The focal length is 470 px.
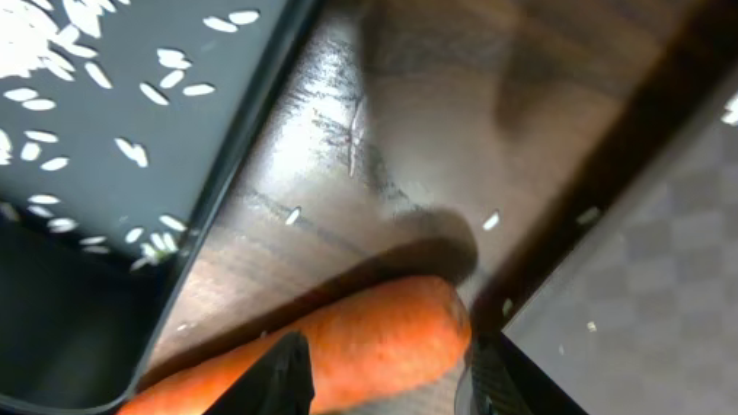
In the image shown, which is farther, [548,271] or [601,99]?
[548,271]

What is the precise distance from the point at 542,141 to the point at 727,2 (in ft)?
0.15

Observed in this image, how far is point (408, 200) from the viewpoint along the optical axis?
12.6 cm

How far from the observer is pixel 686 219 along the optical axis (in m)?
0.12

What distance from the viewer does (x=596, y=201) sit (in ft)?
0.39

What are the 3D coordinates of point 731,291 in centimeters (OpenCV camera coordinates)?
(10.3, 2.4, 12.9)

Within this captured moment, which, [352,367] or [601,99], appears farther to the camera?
[352,367]

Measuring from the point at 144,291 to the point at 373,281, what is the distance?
0.07 m

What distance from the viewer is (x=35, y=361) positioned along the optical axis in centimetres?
12.1

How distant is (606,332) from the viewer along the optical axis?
142mm

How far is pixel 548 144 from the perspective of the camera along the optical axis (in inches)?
4.45

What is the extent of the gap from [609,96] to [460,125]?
3.4cm

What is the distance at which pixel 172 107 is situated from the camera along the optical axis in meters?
0.11

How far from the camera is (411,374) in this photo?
123mm

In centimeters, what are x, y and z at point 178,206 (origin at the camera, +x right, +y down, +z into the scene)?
(-5.1, -0.1, 13.0)

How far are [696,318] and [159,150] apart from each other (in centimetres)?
15.8

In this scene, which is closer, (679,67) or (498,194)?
(679,67)

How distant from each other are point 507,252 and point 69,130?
0.388 ft

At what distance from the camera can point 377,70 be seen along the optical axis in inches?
4.23

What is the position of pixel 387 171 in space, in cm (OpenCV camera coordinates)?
(0.5, -0.9, 12.2)

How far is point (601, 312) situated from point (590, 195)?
4.1cm
